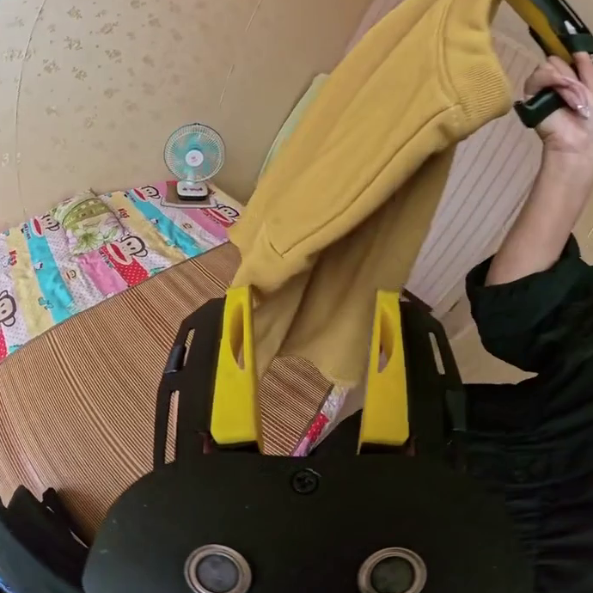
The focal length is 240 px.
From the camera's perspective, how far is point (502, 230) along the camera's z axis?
197.9 cm

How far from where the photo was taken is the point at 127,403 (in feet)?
1.99

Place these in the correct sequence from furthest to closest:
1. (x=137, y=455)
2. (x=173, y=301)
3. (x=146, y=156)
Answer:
1. (x=146, y=156)
2. (x=173, y=301)
3. (x=137, y=455)

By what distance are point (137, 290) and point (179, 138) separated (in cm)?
95.4

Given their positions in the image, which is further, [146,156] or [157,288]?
[146,156]

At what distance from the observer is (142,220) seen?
3.929 ft

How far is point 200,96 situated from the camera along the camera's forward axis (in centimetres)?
127.7

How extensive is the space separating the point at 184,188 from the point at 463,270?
2894 mm

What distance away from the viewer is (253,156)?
2138 millimetres

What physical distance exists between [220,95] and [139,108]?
0.64m

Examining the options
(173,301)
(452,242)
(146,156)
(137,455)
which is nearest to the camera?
(137,455)

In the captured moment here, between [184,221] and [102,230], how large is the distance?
1.576ft

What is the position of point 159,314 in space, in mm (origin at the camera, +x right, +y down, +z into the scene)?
(-536, 72, 863)

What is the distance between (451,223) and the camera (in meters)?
2.25

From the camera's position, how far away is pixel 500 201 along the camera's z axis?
1863mm

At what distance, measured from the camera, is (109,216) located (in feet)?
3.45

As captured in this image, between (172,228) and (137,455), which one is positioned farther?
(172,228)

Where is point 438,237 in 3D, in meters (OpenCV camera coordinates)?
(1.596, -0.667, 2.382)

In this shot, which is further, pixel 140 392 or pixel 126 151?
pixel 126 151

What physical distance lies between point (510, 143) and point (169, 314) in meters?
3.17

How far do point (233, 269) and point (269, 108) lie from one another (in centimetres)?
172.4

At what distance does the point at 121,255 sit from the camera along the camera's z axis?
98.2 cm

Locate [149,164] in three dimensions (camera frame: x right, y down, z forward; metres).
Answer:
(-1.029, -0.894, 1.358)
